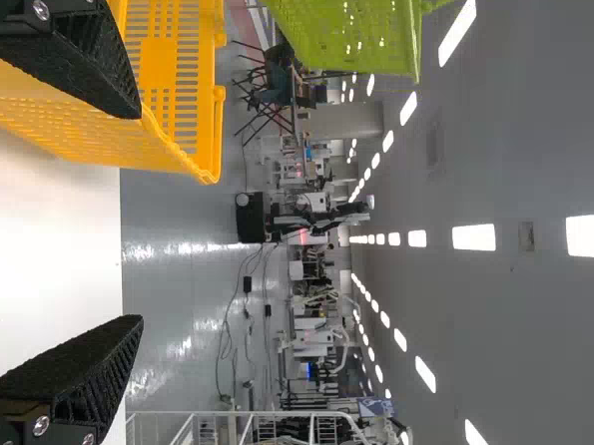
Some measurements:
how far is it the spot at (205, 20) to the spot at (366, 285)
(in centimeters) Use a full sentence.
Between the spot at (205, 20) and the spot at (366, 285), the distance is 873.2cm.
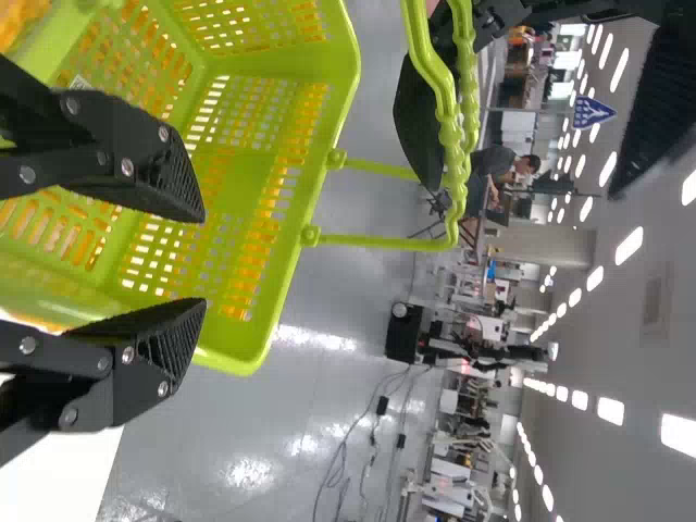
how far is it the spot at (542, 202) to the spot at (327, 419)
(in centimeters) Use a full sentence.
Between the spot at (542, 202) and the spot at (327, 419), the distance is 758.4cm.
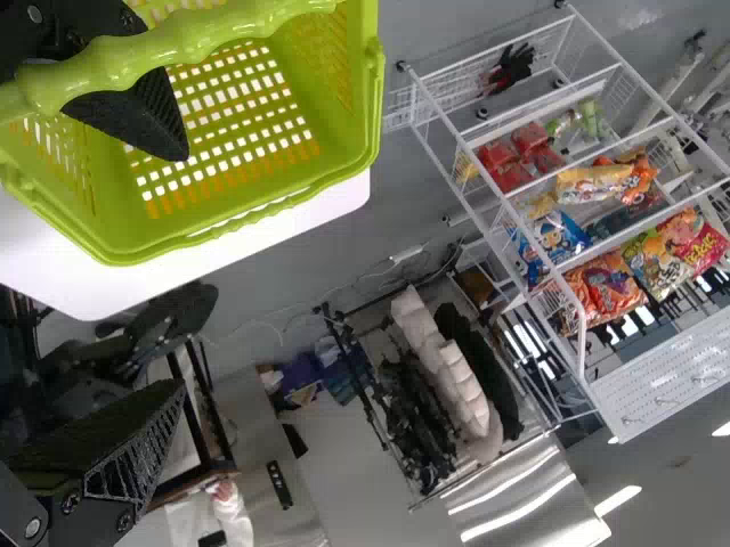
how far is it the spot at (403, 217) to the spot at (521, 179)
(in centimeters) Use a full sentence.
Between the spot at (403, 217) and the spot at (521, 179), the distance is 131.6cm.
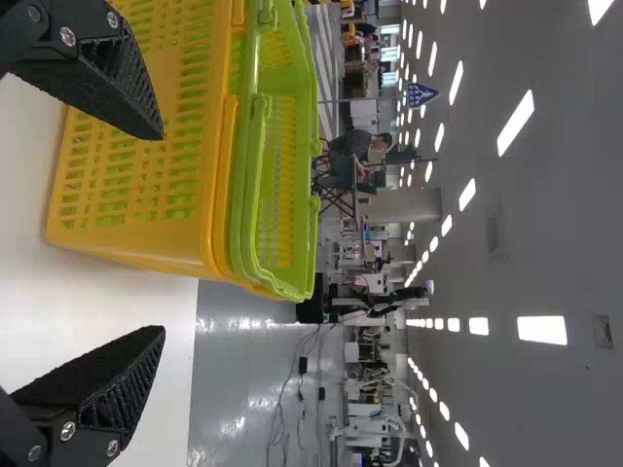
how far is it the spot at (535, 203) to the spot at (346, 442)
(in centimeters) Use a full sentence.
Between the spot at (535, 203) and the spot at (346, 442), the distance is 618.0cm.
